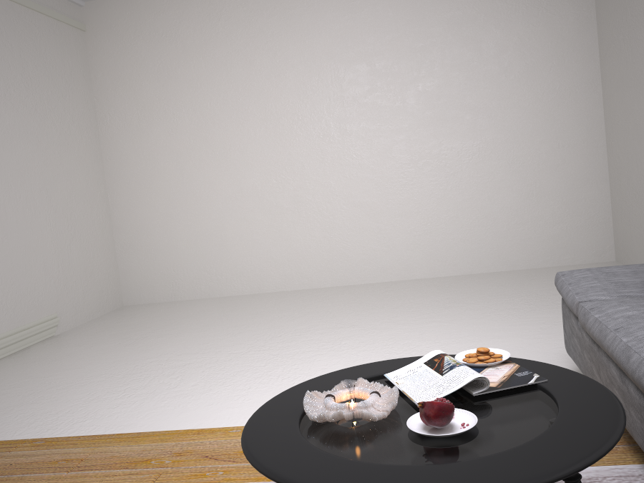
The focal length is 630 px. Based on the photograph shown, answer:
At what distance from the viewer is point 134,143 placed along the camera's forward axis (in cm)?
669

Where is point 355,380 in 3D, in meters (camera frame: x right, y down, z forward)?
(0.10, 0.42, 1.91)

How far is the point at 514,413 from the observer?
154 cm

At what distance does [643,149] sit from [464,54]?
76.4 inches

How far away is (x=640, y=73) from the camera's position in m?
4.86

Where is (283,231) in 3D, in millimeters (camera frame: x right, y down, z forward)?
(-401, -104, 6542)

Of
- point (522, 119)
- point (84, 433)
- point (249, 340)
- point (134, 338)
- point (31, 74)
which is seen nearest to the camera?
point (84, 433)

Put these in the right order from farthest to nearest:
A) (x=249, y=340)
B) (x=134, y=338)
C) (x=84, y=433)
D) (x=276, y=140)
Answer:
(x=276, y=140) > (x=134, y=338) > (x=249, y=340) > (x=84, y=433)

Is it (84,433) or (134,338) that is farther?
(134,338)

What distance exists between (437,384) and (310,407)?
1.17 ft

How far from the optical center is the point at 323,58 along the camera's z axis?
6.29 metres

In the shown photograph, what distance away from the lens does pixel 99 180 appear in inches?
262

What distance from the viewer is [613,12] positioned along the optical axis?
533 cm

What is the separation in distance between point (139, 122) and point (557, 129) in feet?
13.8

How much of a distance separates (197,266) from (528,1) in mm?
4204

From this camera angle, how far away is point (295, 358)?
156 inches

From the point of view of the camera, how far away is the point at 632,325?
84.4 inches

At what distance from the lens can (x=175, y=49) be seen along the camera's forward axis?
21.4 feet

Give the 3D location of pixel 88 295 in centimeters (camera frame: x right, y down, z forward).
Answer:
(-227, 52, 624)

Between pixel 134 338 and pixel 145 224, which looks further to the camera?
pixel 145 224

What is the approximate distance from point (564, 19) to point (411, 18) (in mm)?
1433

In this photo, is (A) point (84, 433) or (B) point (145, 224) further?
(B) point (145, 224)

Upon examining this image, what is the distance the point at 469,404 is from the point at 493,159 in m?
4.84
